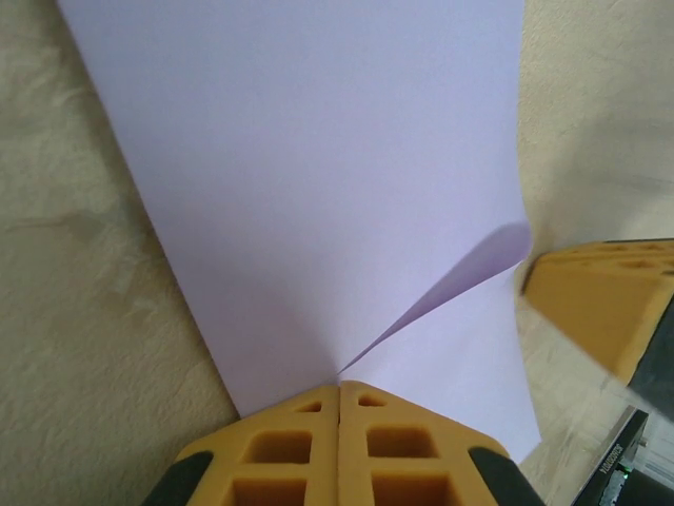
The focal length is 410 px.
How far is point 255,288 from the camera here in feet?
0.23

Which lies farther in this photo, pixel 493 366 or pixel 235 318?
pixel 493 366

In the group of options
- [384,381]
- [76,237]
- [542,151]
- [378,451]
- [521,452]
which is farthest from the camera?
[521,452]

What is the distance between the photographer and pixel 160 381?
0.211ft

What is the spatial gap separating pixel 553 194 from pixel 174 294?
0.428 feet

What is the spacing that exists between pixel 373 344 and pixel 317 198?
4.0 cm

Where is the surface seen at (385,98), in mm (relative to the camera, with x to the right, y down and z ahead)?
(10, -29, 80)

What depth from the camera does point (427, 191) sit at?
9.6 centimetres

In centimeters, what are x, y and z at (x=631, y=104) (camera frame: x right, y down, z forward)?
(12.3, -6.0, 16.7)

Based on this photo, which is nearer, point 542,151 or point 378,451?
point 378,451

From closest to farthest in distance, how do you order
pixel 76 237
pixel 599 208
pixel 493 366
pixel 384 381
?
pixel 76 237
pixel 384 381
pixel 493 366
pixel 599 208

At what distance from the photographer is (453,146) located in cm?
9.8

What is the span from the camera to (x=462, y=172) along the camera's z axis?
103 millimetres

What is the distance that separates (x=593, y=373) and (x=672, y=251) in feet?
0.51

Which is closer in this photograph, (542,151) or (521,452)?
(542,151)

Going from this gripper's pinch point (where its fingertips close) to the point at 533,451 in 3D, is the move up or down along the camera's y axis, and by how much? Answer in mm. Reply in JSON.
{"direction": "down", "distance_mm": 73}

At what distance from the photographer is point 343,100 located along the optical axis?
0.240 ft

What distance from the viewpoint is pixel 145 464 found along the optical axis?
6.7cm

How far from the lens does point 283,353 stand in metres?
0.08

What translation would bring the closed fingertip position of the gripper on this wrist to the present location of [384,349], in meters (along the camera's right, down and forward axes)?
(0.012, -0.010, 0.007)

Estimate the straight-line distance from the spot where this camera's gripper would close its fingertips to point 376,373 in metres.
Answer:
0.01

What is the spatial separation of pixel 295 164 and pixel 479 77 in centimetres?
5.5

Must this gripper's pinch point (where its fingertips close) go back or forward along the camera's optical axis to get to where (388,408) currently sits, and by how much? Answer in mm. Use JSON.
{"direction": "back", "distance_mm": 17}

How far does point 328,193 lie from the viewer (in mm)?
77

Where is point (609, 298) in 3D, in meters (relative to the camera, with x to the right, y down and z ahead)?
(0.084, 0.015, 0.123)
